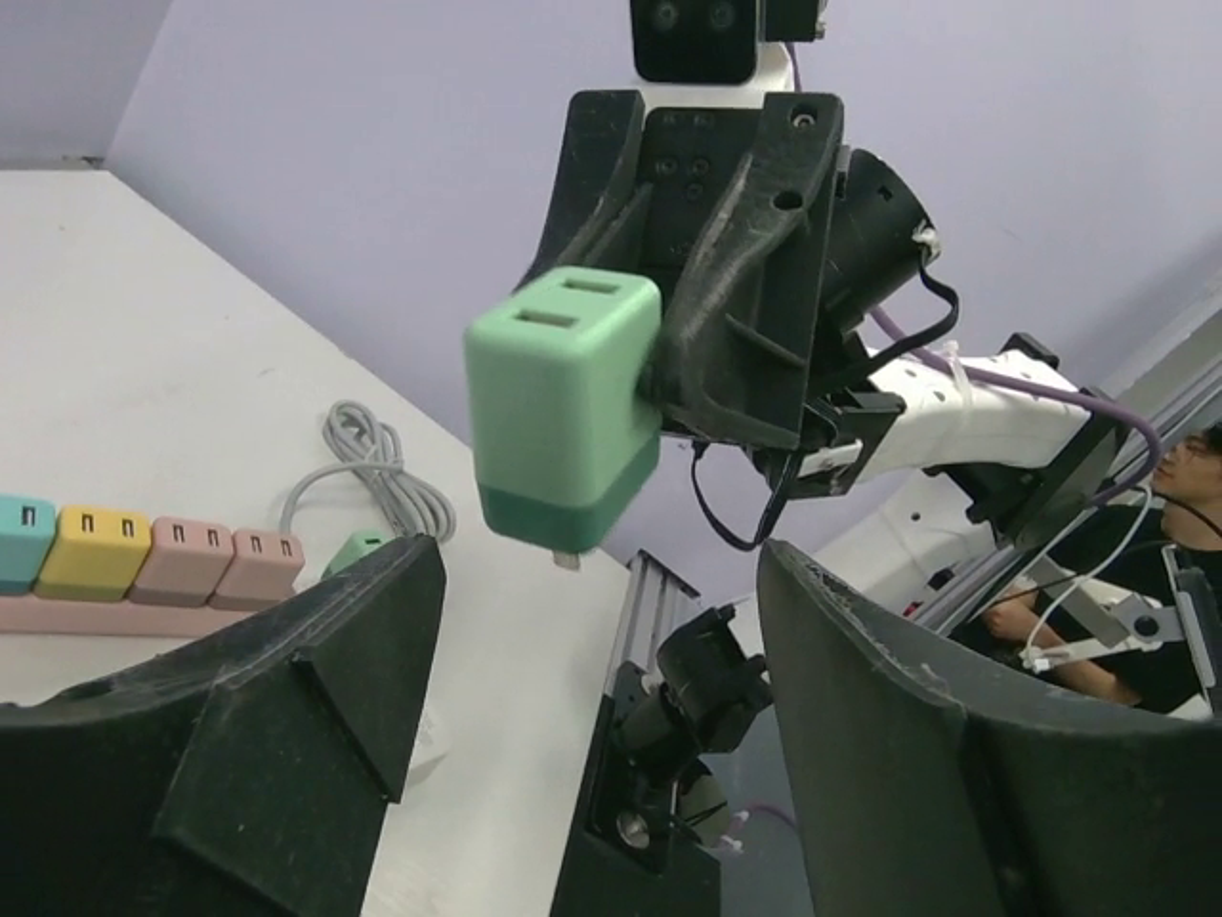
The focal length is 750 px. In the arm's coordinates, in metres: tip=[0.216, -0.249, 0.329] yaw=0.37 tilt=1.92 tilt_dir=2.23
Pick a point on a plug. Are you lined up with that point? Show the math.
Plug: at (27, 520)
Where the gripper would land if lowered straight down: (596, 546)
Error right in the image ~ -0.165 m
Error up in the image ~ 0.179 m
Image right, in the arm's axes = (cos(yaw), sin(yaw)) = (cos(0.37), sin(0.37)) = (0.932, 0.362)
Image up, in the arm's axes = (-sin(yaw), cos(yaw)) = (-0.362, 0.932)
Move = error right * image right + error up * image up = -0.165 * (0.932, 0.362) + 0.179 * (-0.362, 0.932) = (-0.219, 0.107) m
Goal = tip + move = (0.216, -0.249) + (-0.219, 0.107) = (-0.003, -0.142) m
Distance to move = sqrt((-0.219)**2 + 0.107**2) = 0.244 m
Lined up (within 0.02 m)? 0.244 >= 0.02, so no
